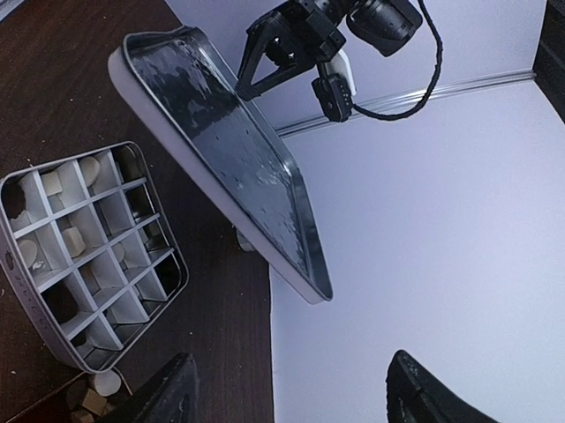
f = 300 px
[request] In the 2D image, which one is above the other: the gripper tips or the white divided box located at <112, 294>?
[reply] the white divided box located at <112, 294>
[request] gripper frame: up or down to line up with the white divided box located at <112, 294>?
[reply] down
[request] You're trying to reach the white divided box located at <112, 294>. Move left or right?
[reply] left
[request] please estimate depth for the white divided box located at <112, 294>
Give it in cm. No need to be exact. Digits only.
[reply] 24
